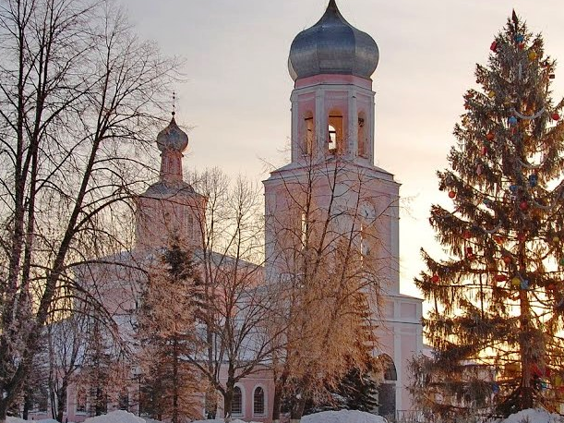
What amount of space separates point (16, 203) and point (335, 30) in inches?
1146

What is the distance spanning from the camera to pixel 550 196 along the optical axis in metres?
21.6

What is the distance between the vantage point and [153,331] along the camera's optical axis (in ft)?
72.1

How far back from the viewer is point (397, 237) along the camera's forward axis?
48.5 metres

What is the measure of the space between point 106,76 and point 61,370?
25.3m

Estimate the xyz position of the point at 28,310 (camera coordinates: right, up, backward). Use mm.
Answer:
(-4843, -1893, -20109)

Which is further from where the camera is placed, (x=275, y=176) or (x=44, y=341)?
(x=275, y=176)

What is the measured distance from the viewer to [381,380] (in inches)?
1494

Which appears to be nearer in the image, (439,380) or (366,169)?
(439,380)

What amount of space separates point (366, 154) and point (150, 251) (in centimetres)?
2585

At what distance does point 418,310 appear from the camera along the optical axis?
4949 centimetres

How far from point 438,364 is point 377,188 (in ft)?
86.4

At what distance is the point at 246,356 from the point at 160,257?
19.4 metres

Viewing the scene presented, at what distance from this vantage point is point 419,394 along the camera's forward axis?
22.4 metres

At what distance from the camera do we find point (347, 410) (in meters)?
36.9

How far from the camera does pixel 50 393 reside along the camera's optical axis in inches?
1802

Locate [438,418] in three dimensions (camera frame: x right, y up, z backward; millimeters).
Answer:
(3250, -4317, -21686)

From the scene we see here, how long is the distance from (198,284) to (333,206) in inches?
318

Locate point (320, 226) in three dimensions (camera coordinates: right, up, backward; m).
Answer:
(1.27, -0.50, -34.14)

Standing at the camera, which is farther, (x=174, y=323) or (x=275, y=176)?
(x=275, y=176)

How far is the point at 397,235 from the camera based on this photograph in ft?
159
